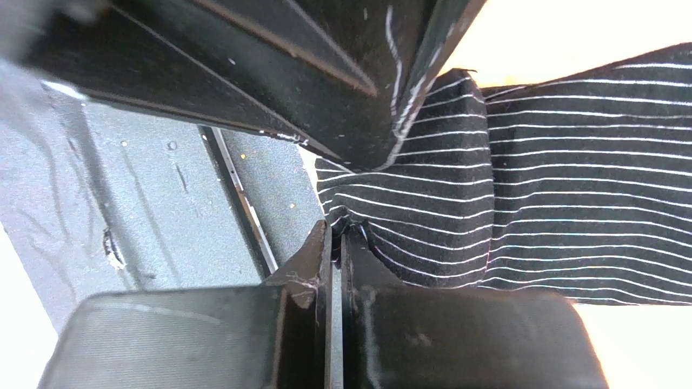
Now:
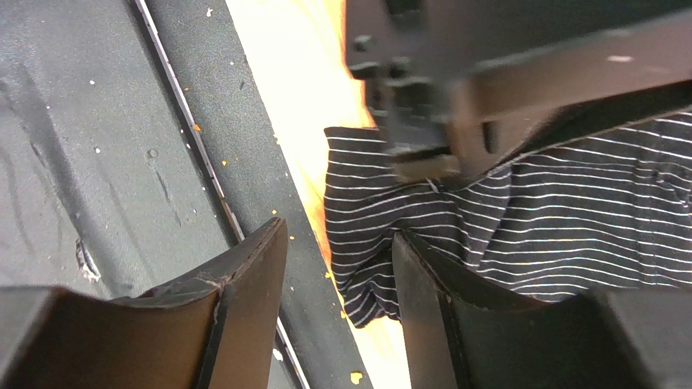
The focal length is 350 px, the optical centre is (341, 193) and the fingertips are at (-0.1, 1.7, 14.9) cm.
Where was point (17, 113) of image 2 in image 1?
[56, 110]
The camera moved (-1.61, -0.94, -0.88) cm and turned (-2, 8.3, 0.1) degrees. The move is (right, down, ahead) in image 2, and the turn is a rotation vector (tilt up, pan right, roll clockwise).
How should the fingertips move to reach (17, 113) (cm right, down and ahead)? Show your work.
Match in image 1: (56, 110)
Lens distortion: small
Corrected for the turn = (56, 110) rotated by (2, -8.3, -0.1) degrees = (-44, 84)
Disparity in x = -44 - 17 = -61 px
Pixels from centre = -44 - 341 = -385 px
Depth = (focal length * move right - pixels from centre * move ahead) / disparity = (350 * (-1.61) - (-385) * (-0.88)) / (-61) = (-563.5 - 338.8) / (-61) = -902.3 / (-61) = 14.8 cm
Right of the camera ≈ -13.9 cm
Down from the camera ≈ -3.4 cm
From the fingertips = (right, down, depth) - fingertips = (-13.9, -3.4, 14.8) - (-0.1, 1.7, 14.9) = (-13.8, -5.1, -0.1) cm
Would closing now pinch that exact spot? no
